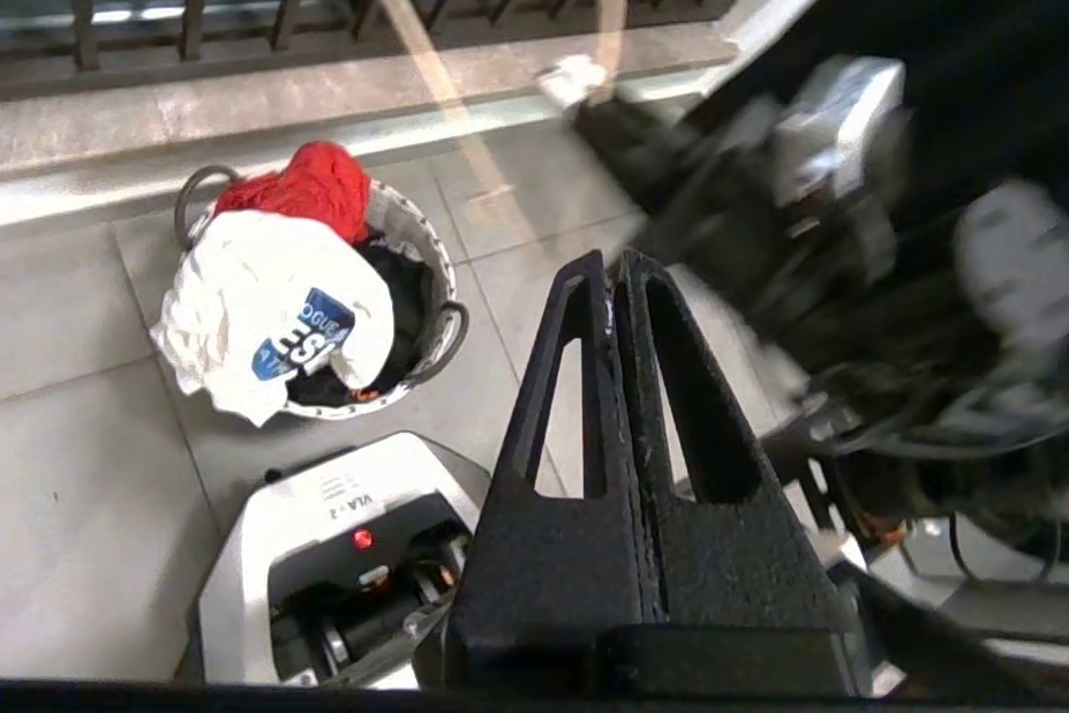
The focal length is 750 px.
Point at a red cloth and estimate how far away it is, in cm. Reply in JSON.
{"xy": [320, 189], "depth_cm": 105.5}
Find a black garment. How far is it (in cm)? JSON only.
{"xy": [407, 276], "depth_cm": 113.2}
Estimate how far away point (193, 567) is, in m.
1.203
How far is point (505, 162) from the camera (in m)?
1.667
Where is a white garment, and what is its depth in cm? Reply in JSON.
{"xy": [279, 307], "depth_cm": 91.9}
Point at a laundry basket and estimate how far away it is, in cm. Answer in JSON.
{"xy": [391, 215], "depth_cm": 116.7}
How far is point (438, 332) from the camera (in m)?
1.112
